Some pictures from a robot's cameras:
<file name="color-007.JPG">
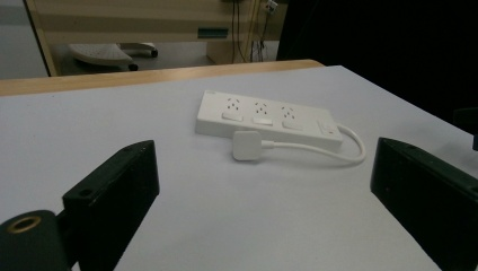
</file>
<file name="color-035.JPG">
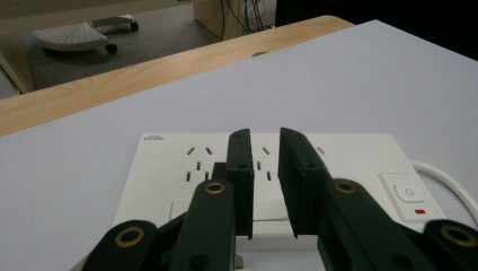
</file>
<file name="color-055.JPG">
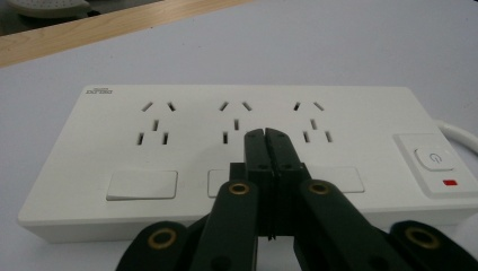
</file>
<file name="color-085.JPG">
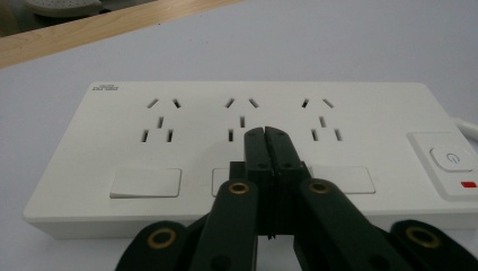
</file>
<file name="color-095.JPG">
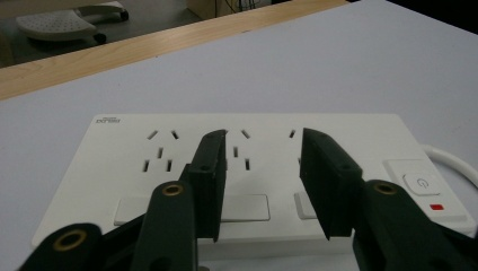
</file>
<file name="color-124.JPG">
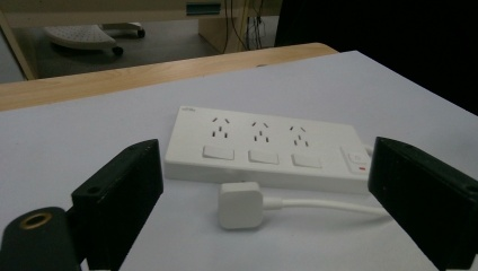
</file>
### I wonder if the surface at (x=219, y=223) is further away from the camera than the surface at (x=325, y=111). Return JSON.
{"answer": false}

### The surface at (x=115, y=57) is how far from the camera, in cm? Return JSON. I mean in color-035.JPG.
{"answer_cm": 149.5}

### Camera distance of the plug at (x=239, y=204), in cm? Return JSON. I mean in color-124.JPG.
{"answer_cm": 19.4}

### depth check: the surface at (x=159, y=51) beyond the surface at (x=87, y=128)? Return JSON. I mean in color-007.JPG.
{"answer": true}

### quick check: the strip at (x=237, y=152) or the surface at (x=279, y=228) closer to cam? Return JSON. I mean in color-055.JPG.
{"answer": "surface at (x=279, y=228)"}

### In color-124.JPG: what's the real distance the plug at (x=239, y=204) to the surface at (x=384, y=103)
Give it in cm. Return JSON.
{"answer_cm": 33.8}

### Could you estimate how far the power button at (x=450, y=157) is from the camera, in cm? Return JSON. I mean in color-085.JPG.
{"answer_cm": 12.0}

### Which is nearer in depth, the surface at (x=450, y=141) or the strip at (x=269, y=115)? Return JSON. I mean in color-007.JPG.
{"answer": "strip at (x=269, y=115)"}

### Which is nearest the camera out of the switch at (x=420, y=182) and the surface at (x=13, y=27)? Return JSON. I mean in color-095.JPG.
{"answer": "switch at (x=420, y=182)"}

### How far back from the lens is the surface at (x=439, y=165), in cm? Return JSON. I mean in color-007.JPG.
{"answer_cm": 7.2}

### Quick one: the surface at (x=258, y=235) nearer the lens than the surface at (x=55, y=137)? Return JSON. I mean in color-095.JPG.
{"answer": true}

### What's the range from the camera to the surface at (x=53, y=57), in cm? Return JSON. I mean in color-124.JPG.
{"answer_cm": 148.6}

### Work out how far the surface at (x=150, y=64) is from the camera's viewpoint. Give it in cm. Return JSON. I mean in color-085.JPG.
{"answer_cm": 19.7}

